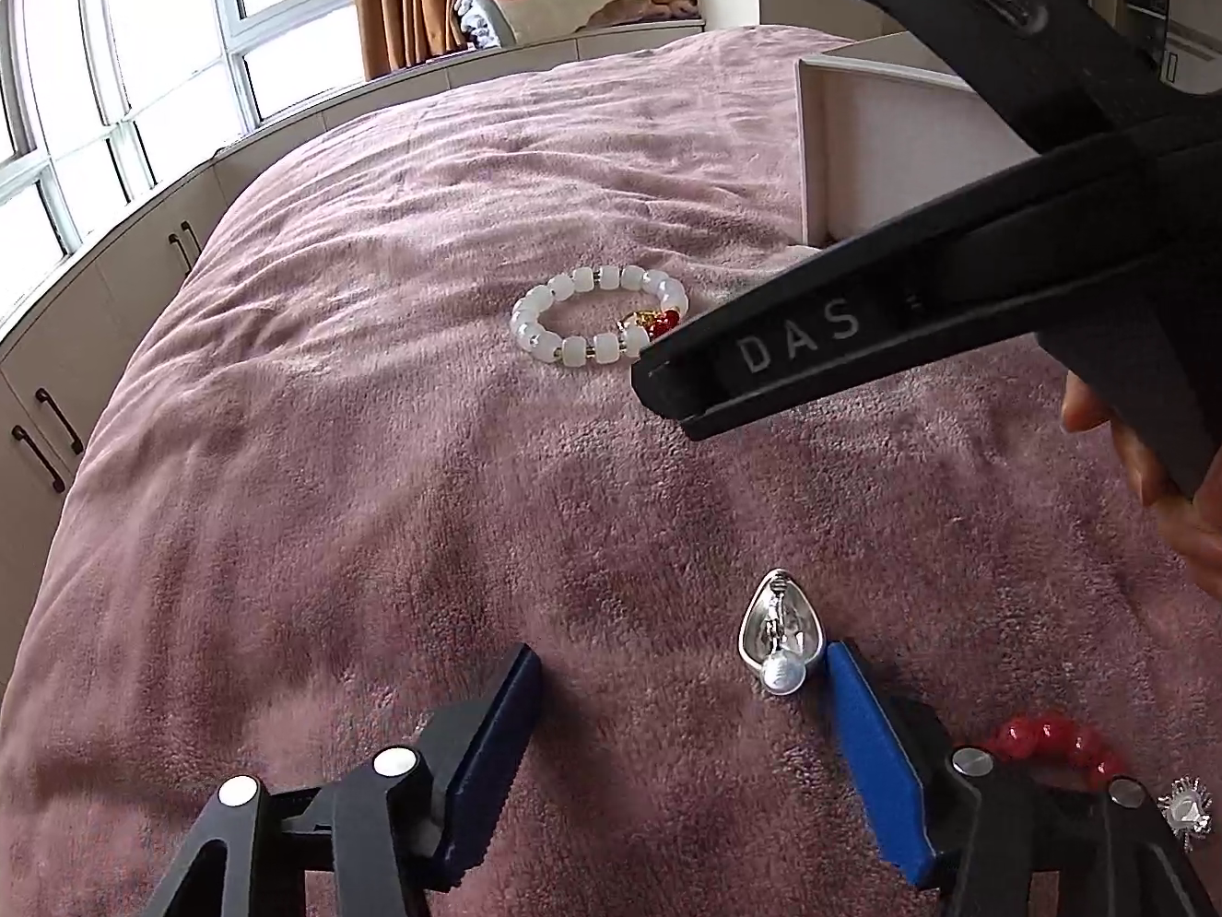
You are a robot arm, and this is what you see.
To be horizontally centred in the photo, the white box located at (x=898, y=134) would need to move left.
the on-screen vertical direction for getting the small silver pearl pendant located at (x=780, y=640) to the white box located at (x=898, y=134) is up
the depth move for the small silver pearl pendant to reach the white box located at (x=898, y=134), relative to the camera, is farther
